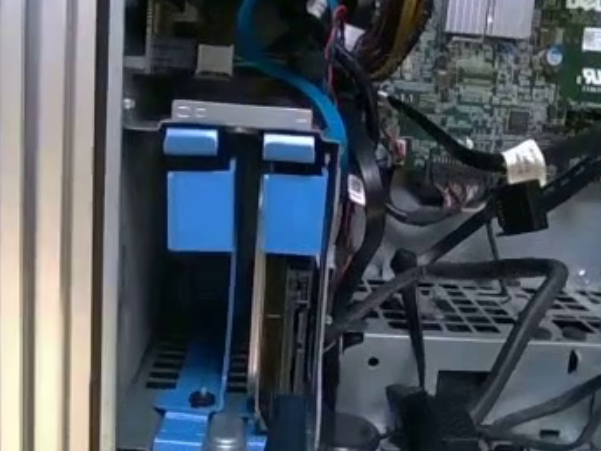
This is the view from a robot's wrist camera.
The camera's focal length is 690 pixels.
Of the disk at pixel (285, 310) and the motherboard at pixel (591, 13), nearest the camera position is the disk.
The depth at the white-tagged plug at pixel (521, 158) is 23.6 centimetres.
The distance from the point at (145, 310) to the disk at pixel (285, 310) is 8.6 centimetres.
The point at (46, 242) sits 38.0 centimetres from the camera.
The distance from the camera to the point at (217, 14) is 27.5 centimetres.
As far as I can tell, the point at (322, 180) is 22.2 centimetres from the camera.
